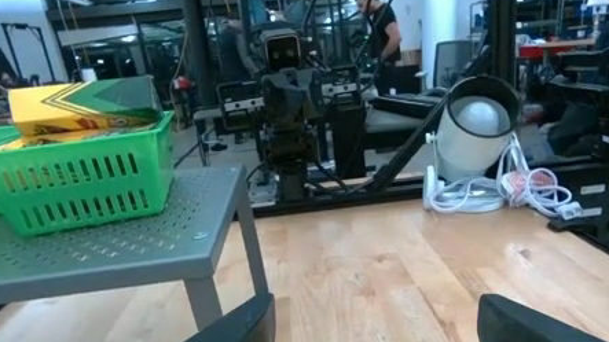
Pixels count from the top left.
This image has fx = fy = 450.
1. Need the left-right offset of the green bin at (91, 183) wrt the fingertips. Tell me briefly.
Best guess: 167 mm left.
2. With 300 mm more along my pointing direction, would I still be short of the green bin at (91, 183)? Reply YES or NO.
NO
